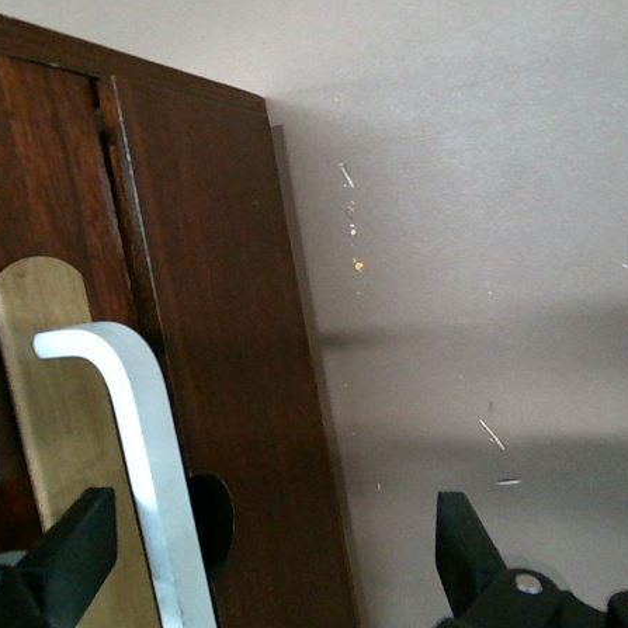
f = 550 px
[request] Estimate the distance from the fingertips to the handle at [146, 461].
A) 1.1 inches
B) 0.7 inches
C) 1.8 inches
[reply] C)
